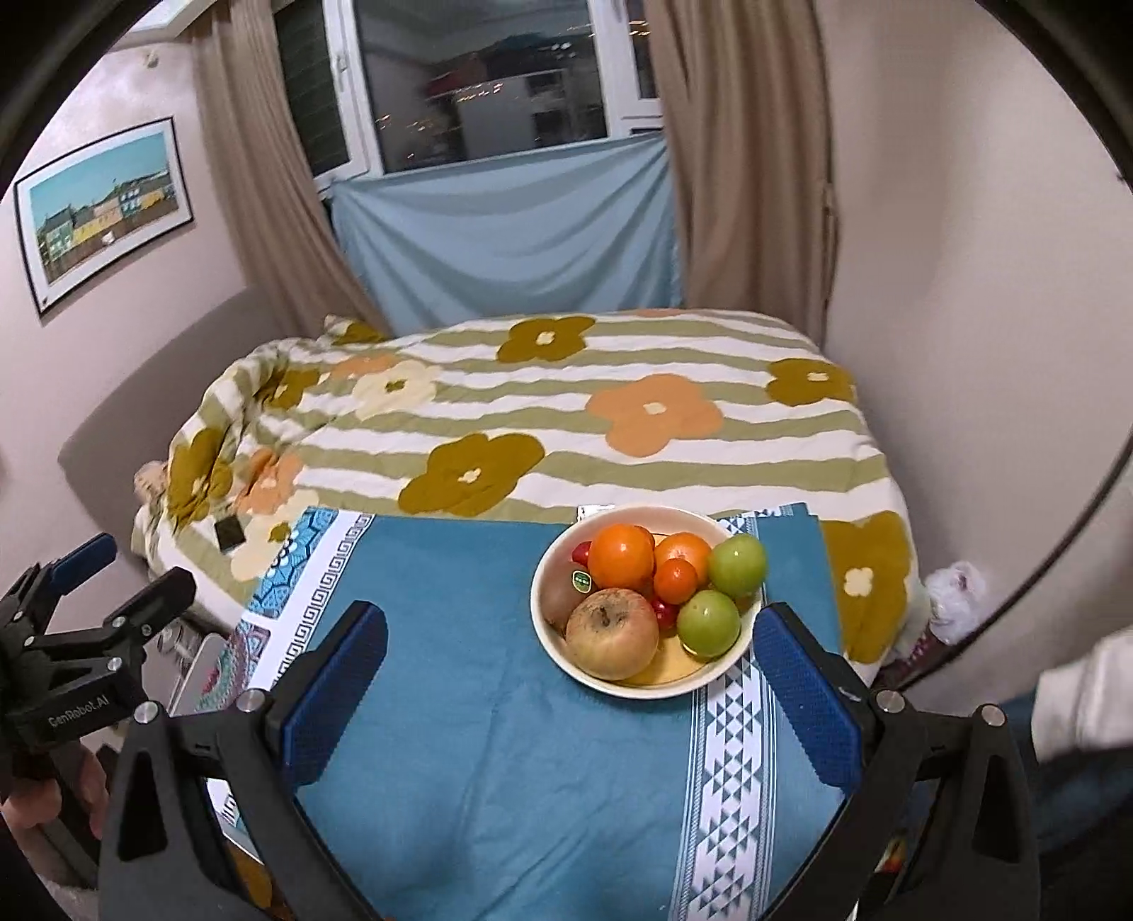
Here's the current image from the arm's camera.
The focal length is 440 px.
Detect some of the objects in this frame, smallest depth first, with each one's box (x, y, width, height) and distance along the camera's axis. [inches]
- light blue cloth: [242, 505, 599, 416], 11.2 in
- green fruit: [677, 589, 64, 70], 12.2 in
- green fruit: [709, 534, 59, 65], 12.7 in
- orange fruit: [654, 557, 45, 48], 12.9 in
- small red tomato: [651, 597, 30, 36], 13.4 in
- orange fruit: [588, 524, 66, 66], 13.7 in
- orange fruit: [655, 532, 56, 56], 14.3 in
- white bowl: [530, 505, 230, 194], 15.9 in
- striped floral bedspread: [135, 310, 781, 353], 36.7 in
- light blue cloth: [332, 134, 351, 202], 53.0 in

